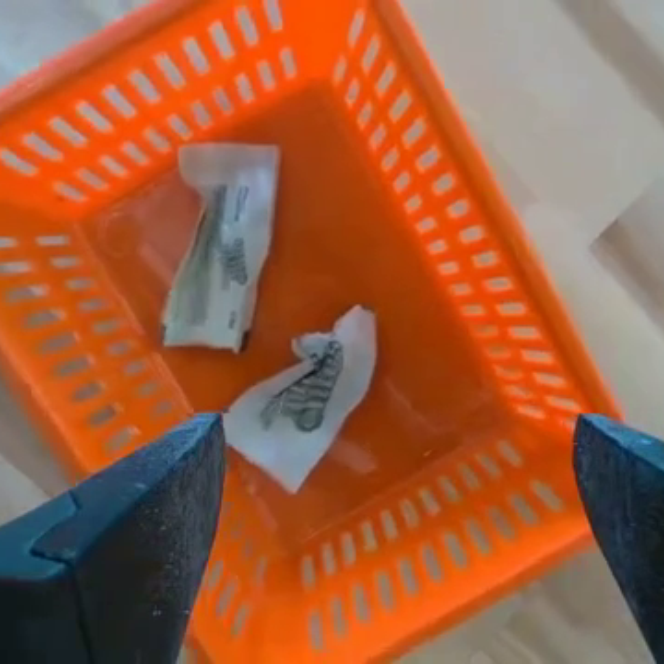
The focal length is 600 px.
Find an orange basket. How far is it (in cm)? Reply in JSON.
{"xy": [434, 515], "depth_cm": 17.3}
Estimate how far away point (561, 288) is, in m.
0.192
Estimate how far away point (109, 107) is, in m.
0.138
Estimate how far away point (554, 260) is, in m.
0.191
